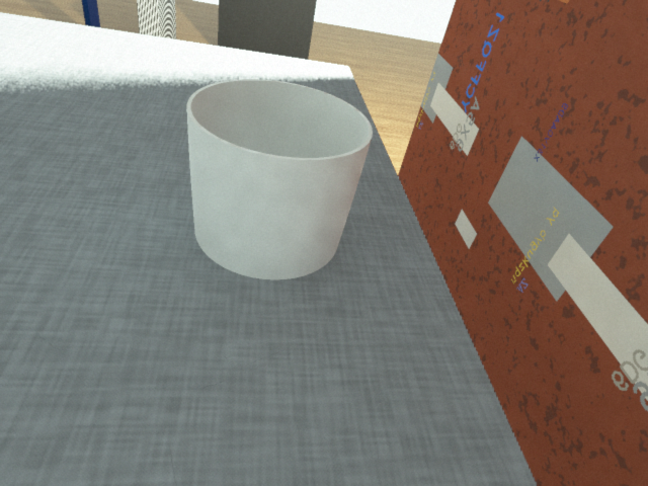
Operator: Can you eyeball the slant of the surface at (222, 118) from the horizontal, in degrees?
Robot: 88
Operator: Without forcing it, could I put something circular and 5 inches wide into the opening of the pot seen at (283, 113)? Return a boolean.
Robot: false
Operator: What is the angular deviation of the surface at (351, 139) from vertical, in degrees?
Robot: 2
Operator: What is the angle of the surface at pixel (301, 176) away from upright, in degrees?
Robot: 1
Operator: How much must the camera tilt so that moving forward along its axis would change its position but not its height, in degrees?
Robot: 38
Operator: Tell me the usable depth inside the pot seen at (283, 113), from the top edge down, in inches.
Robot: 3
